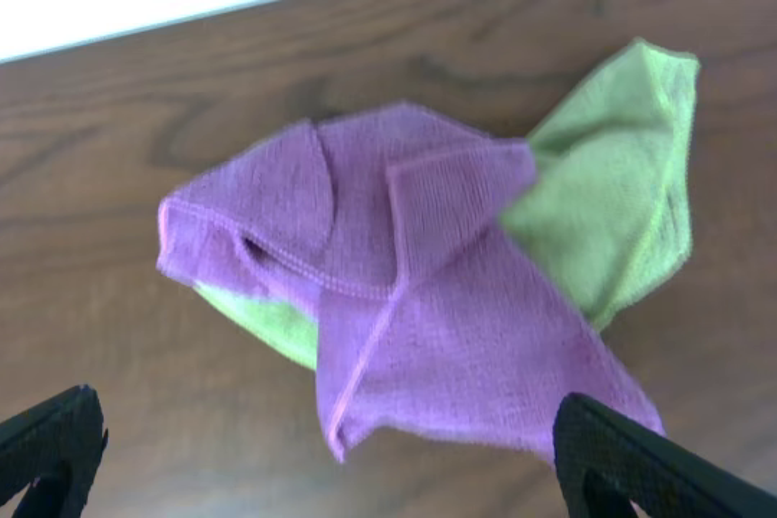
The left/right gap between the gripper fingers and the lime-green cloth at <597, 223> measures 0.13 metres to the right.
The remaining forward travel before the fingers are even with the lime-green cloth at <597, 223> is 0.13 metres.
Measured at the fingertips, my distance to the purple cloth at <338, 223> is 0.14 metres.
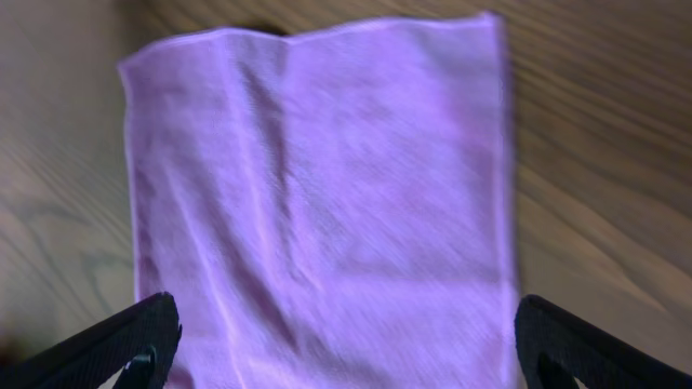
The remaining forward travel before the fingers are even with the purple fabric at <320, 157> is 0.16 metres.
